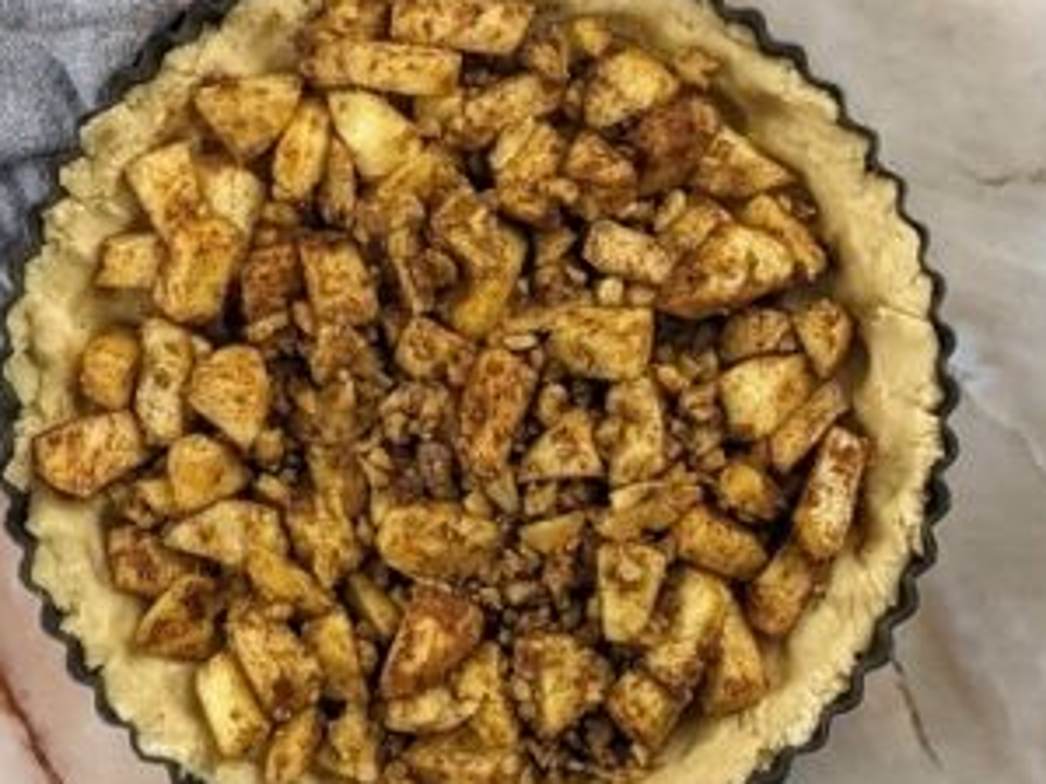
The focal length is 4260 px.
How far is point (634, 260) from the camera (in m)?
1.09
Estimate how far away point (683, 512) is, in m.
1.09
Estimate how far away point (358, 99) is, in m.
1.10
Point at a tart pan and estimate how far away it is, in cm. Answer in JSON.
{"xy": [886, 621], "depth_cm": 109.3}
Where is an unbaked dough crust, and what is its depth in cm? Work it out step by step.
Location: (876, 400)
Endpoints: (15, 442), (939, 393)
Size in the image = √((939 - 15)² + (442 - 393)²) = 925 px
Physical size ≈ 24.0 cm
Distance from the camera = focal length · physical size / size in the image = 4260 · 24.0 / 925 = 110.5 cm
